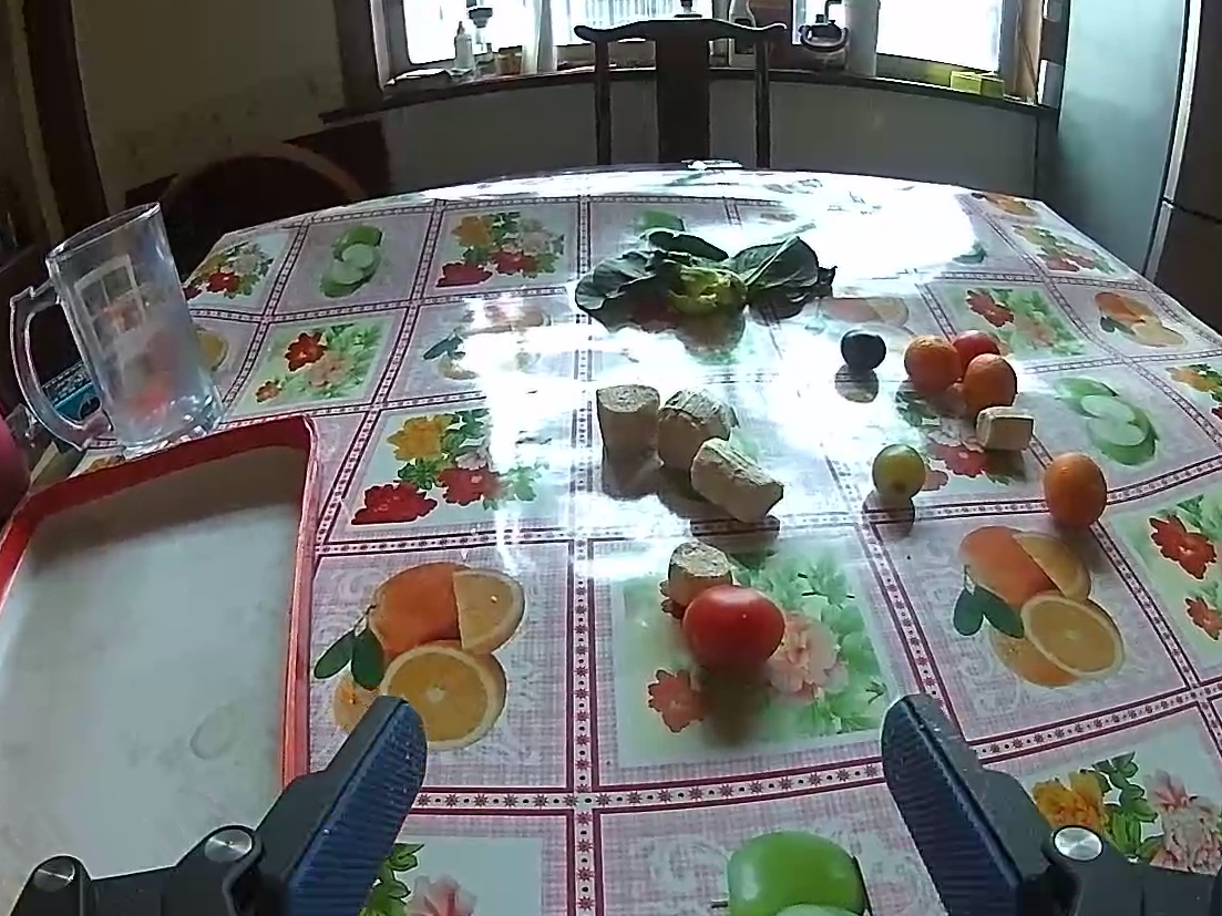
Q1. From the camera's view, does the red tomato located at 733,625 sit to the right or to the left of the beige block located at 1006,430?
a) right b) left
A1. b)

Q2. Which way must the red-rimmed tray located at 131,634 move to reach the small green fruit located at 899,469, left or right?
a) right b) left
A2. a)

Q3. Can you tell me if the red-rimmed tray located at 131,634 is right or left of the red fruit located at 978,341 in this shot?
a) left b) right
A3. a)

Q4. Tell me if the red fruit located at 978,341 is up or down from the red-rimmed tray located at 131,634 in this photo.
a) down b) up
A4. b)

